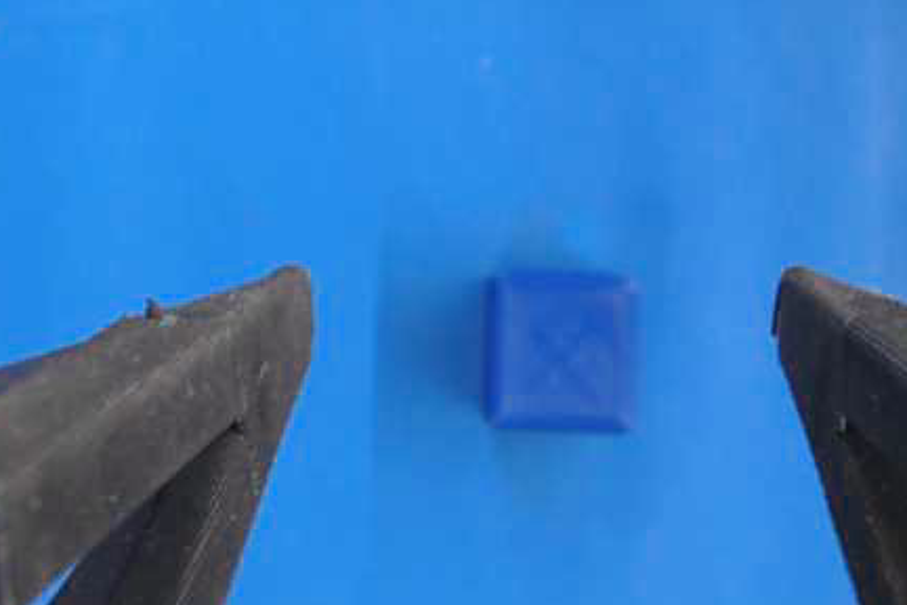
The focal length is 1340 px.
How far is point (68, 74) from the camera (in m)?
0.36
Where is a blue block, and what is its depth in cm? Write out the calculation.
Location: (559, 349)
Endpoints: (560, 267), (560, 429)
Size in the image = 429 - 267 = 162 px
Actual size ≈ 4.0 cm
Distance from the camera = focal length × actual size / size in the image = 1340 × 4.0 / 162 = 33.1 cm
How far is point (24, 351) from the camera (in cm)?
35.7
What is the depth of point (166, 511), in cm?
13.8
